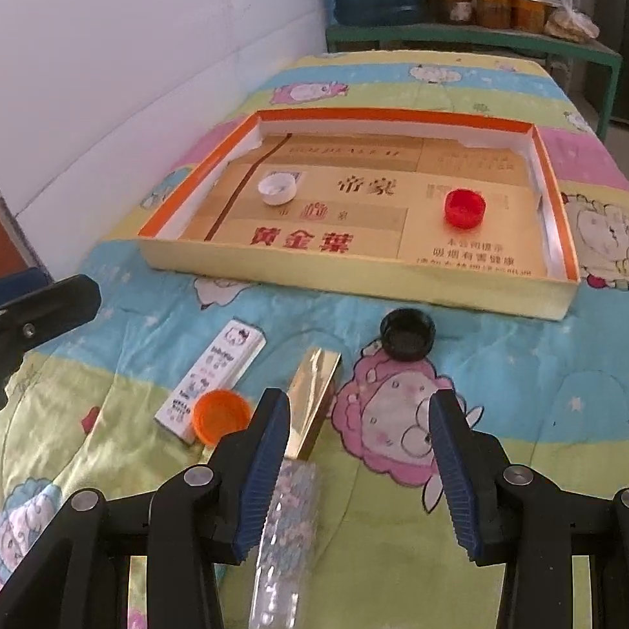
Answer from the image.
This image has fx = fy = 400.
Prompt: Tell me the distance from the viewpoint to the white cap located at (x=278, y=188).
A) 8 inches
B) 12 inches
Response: B

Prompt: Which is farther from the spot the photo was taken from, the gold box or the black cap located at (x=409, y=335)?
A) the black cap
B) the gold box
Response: A

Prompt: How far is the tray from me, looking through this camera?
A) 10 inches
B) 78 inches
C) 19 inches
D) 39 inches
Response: A

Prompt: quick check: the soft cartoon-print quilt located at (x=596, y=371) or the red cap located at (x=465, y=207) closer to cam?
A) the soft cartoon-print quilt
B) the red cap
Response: A

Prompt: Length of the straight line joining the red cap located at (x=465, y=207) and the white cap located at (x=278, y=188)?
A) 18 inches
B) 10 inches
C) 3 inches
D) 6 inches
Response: D

